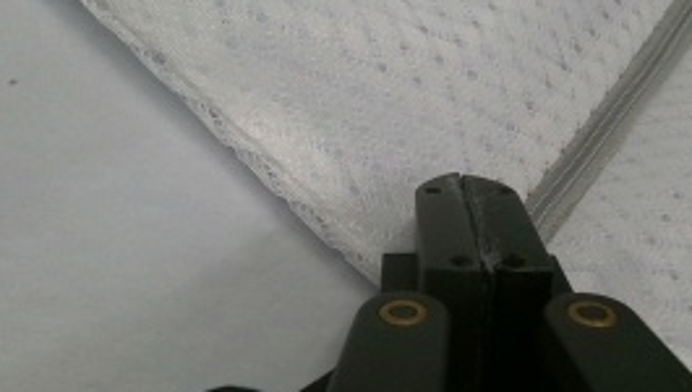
Determine the distance from the spot at x=129, y=390 to the bag located at x=440, y=61. (in inches) A rough figure will do. Tell me briefly. Answer: The distance is about 4 in.
From the viewpoint of this shot, is the bag located at x=440, y=61 under 9 in away? (Y/N) Answer: Y
Quick one: depth of the zipper located at x=648, y=71 in inches? A rough figure will do. Tell me briefly. Answer: Maybe 6 in.
Does the spot at x=460, y=294 appear deeper in the image than the spot at x=680, y=246? (Y/N) Answer: N
